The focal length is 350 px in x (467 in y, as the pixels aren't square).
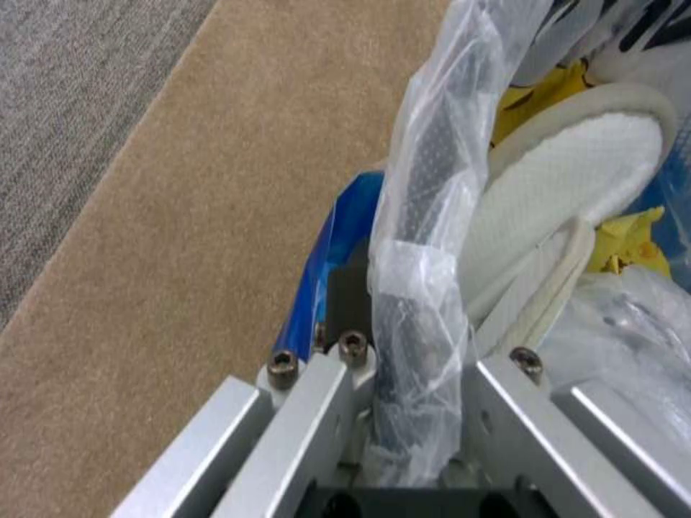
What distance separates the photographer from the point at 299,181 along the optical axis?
0.477 meters

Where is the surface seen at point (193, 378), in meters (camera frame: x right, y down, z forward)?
(-0.161, 0.093, 0.375)

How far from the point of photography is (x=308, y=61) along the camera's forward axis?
0.545m

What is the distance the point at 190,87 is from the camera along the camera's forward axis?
0.483 m

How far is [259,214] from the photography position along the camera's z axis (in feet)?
1.472

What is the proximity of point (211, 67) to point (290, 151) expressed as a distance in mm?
149

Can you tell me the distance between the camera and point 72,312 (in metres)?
0.366

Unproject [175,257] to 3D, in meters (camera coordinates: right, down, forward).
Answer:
(-0.198, -0.005, 0.409)

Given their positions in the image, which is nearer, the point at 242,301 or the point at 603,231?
the point at 603,231

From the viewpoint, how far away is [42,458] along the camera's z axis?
0.324m

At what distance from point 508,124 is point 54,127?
518mm

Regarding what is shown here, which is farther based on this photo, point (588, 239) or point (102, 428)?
point (102, 428)

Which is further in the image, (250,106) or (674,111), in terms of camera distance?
(250,106)

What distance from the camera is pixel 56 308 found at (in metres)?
0.364

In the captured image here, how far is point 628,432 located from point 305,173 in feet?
1.446

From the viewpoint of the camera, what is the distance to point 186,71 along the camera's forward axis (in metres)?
0.489
